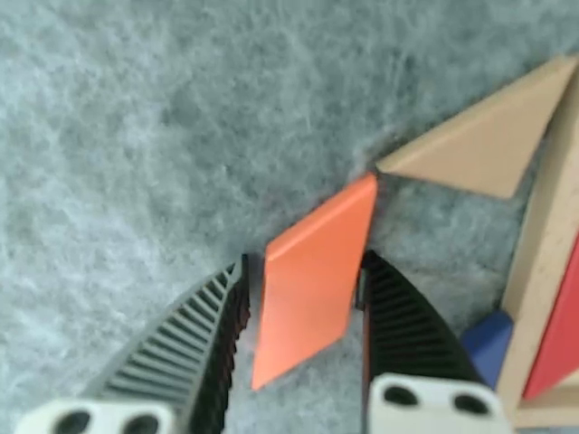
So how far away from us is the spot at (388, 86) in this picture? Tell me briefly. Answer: Looking through the camera, the spot at (388, 86) is about 9.1 centimetres away.
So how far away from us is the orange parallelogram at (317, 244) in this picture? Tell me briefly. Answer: Looking through the camera, the orange parallelogram at (317, 244) is about 9.7 centimetres away.
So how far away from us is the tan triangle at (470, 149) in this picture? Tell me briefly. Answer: Looking through the camera, the tan triangle at (470, 149) is about 9.1 centimetres away.
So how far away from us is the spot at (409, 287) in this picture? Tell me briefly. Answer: Looking through the camera, the spot at (409, 287) is about 9.9 centimetres away.
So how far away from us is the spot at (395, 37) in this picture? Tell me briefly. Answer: Looking through the camera, the spot at (395, 37) is about 8.7 centimetres away.
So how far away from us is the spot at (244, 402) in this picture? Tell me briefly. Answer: Looking through the camera, the spot at (244, 402) is about 13.7 centimetres away.
